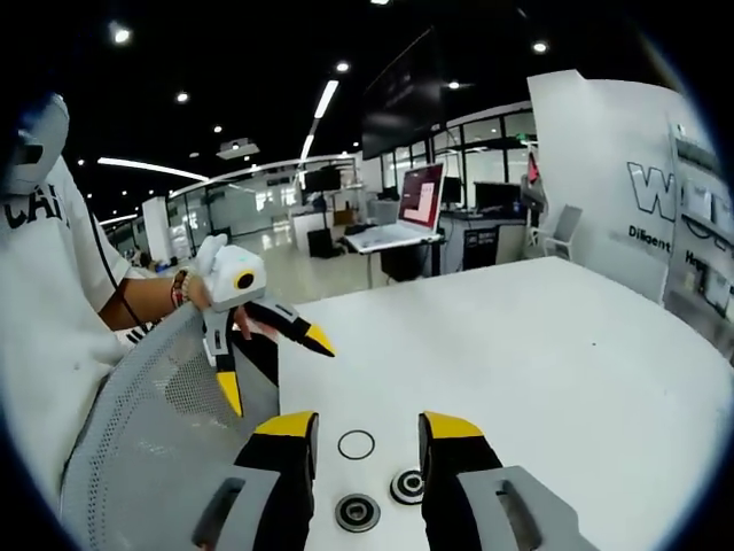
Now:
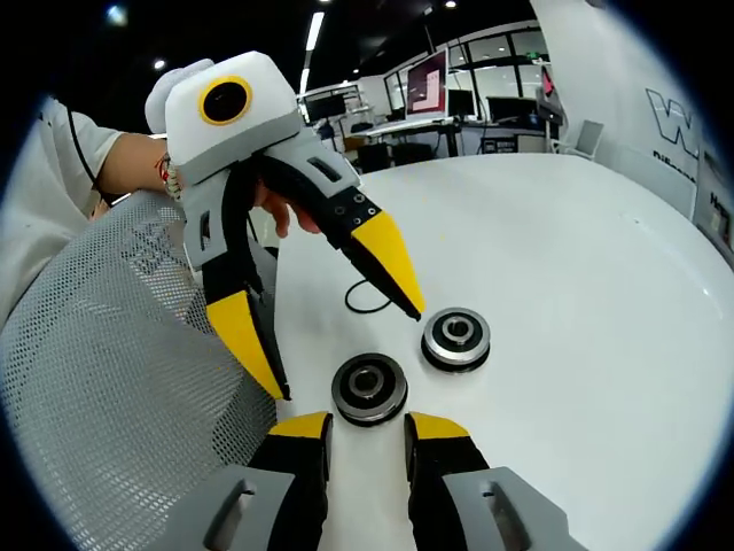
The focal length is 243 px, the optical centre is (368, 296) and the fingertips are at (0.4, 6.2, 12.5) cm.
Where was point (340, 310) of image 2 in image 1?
[333, 454]
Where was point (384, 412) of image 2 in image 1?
[366, 527]
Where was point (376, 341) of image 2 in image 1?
[361, 482]
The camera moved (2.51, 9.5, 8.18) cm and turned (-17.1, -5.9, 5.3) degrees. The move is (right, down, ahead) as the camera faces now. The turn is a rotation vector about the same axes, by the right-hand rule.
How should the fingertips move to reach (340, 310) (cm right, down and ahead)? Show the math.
In image 1: (333, 454)
Lens distortion: too large to triangulate
Estimated depth: about 20.2 cm
Right of the camera = (x - centre x) * depth / focal length = (340 - 368) * 20.2 / 243 = -2.3 cm
Down from the camera = (y - centre y) * depth / focal length = (310 - 296) * 20.2 / 243 = 1.2 cm
Offset = (right, down, depth) - fingertips = (-2.3, 1.2, 20.2) - (0.4, 6.2, 12.5) = (-2.7, -5.0, 7.7) cm
Between the fingers? no
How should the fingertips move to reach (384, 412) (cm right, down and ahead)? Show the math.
In image 1: (366, 527)
Lens distortion: too large to triangulate
Estimated depth: about 11.3 cm
Right of the camera: about 0.8 cm
Down from the camera: about 5.9 cm
Offset = (right, down, depth) - fingertips = (0.8, 5.9, 11.3) - (0.4, 6.2, 12.5) = (0.4, -0.3, -1.2) cm
Between the fingers? yes
